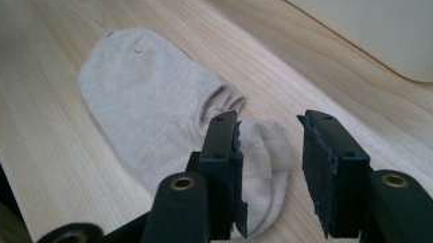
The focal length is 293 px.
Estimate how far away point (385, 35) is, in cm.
16.9
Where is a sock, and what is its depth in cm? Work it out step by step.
Position in the image: (164, 114)
Edges: (145, 190), (221, 79)
Apparent size = sqrt((221 - 145)^2 + (190 - 79)^2) = 135 px
Real size ≈ 9.0 cm
Depth = focal length * real size / apparent size = 293 * 9.0 / 135 = 19.5 cm
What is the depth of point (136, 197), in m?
0.18
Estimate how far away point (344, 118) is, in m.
0.18
